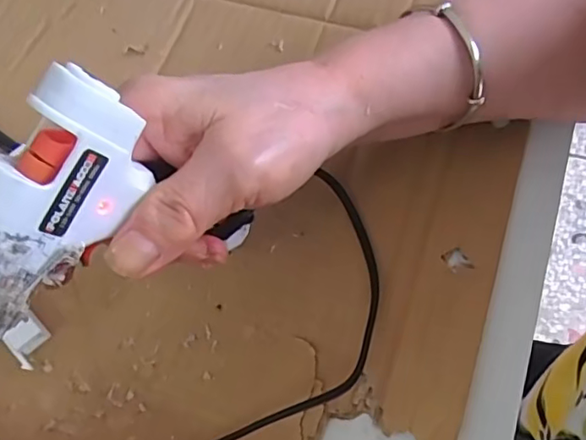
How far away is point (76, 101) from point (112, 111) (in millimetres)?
11

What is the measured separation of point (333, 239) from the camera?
11.34 inches

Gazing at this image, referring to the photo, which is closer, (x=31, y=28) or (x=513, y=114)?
(x=513, y=114)

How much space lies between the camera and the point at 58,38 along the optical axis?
1.201 feet

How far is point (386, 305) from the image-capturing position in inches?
10.83

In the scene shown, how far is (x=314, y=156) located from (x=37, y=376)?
17.0 centimetres

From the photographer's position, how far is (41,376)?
27.2 cm

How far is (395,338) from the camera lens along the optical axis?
0.267m

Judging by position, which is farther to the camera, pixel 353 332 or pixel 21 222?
pixel 353 332

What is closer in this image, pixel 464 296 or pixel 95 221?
pixel 95 221

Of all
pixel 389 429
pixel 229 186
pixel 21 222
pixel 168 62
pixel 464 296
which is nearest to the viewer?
pixel 21 222

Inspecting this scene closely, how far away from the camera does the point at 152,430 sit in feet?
0.836

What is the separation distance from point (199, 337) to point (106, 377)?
0.152 feet

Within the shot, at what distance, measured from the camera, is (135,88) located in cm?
20.5

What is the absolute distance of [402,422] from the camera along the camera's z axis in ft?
0.812

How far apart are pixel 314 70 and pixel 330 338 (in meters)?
0.121

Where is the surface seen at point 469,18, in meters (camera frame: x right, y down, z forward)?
(0.079, -0.089, 0.256)

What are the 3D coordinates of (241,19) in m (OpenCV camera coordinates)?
(-0.031, -0.123, 0.367)

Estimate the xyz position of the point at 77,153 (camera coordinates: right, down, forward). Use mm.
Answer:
(-64, -19, 176)

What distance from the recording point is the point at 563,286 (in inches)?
41.99

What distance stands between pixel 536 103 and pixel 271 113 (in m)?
0.148

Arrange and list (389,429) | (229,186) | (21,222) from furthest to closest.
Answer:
(389,429) > (229,186) > (21,222)

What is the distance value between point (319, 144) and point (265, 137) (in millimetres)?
27
